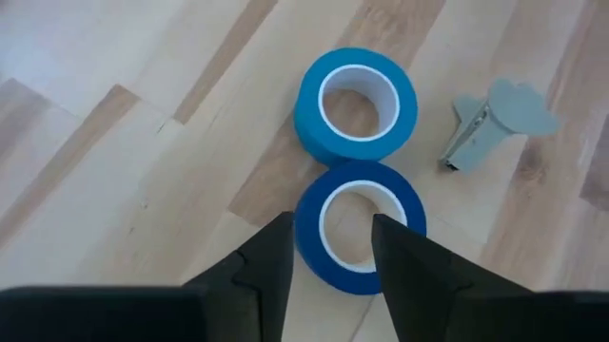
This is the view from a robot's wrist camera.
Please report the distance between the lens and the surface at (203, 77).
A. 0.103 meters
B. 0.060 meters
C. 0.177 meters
C
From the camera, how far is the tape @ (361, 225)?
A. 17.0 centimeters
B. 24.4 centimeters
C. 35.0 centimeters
A
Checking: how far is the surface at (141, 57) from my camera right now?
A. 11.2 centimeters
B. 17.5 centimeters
B
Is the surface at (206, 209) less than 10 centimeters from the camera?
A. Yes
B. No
B
